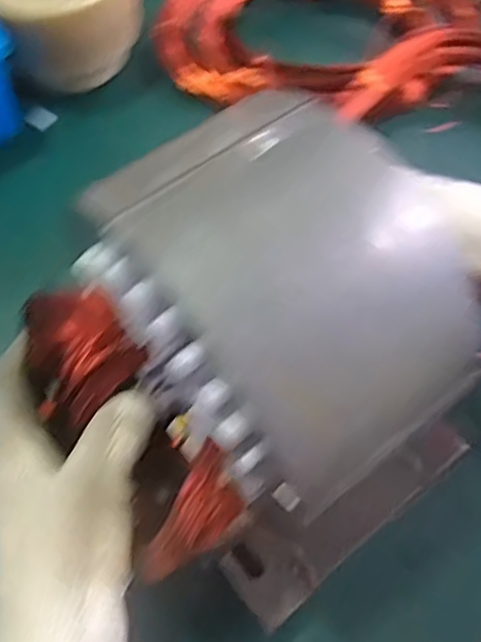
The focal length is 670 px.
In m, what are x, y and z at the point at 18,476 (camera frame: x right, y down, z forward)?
(-0.087, 0.060, 0.268)

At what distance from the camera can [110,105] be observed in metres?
0.496

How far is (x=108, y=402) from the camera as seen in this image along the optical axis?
0.285 meters

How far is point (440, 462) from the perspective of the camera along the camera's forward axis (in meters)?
0.347

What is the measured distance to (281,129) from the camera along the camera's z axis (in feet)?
0.786

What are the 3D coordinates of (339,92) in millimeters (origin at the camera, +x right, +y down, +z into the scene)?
(74, -172, 493)

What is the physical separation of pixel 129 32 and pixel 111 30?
1.5 centimetres

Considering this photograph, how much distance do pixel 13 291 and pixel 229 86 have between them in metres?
0.215

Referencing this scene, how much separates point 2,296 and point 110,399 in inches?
8.33

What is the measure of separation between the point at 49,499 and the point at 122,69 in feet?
1.119

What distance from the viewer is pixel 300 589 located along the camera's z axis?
12.61 inches

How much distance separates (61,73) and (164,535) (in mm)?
347

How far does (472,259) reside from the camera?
30.7 centimetres

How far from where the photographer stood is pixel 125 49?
0.476m

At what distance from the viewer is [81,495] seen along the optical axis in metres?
0.260

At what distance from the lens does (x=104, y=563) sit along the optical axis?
0.252 meters

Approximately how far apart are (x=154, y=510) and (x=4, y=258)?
0.243 metres

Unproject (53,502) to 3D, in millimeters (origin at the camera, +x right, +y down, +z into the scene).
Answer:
(-71, 68, 261)
